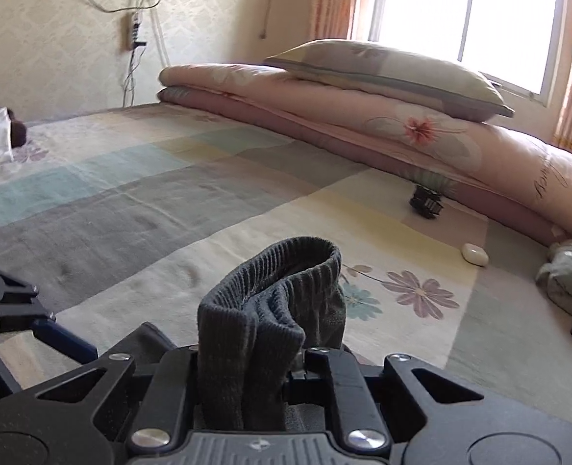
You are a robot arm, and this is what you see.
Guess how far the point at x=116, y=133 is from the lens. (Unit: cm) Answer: Around 88.6cm
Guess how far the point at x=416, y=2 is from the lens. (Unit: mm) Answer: Around 2193mm
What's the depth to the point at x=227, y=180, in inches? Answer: Around 27.7in
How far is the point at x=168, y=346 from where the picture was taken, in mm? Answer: Around 290mm
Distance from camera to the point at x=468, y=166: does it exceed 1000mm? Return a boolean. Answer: False
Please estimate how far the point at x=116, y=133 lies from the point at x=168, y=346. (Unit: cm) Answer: Around 78.3cm
